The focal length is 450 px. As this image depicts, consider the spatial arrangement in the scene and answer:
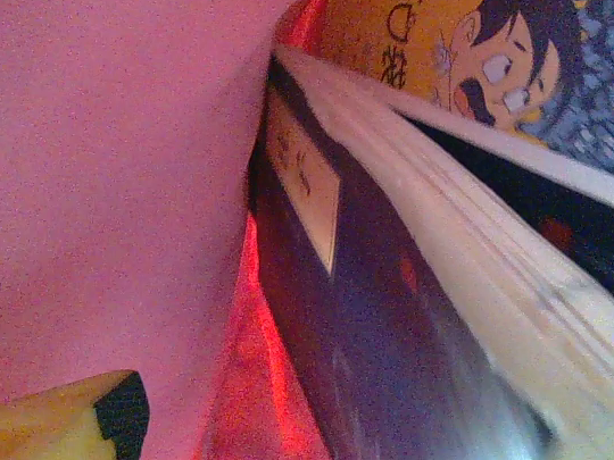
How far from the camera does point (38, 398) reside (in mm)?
79

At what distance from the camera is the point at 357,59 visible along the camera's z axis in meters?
0.15

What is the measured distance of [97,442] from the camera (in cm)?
7.7

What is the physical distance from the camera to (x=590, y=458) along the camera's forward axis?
0.06 metres

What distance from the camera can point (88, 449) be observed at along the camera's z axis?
0.07 m

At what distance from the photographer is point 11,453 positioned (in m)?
0.06

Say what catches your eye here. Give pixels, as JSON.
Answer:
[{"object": "orange comic cover", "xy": [434, 27]}, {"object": "dark-covered book", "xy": [376, 332]}]

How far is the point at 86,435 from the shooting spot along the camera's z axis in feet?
0.24
